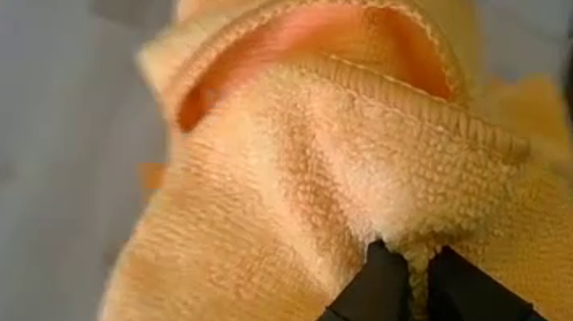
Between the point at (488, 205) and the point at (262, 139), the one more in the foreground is the point at (488, 205).
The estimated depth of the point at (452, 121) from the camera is 4.0 inches.
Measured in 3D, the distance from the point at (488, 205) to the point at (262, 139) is 2.0 inches.
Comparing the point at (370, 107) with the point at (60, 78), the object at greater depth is the point at (60, 78).
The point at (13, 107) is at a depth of 11.0 inches.
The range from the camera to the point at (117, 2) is 11.5 inches.
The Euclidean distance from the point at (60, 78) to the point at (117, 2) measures 1.9 inches.
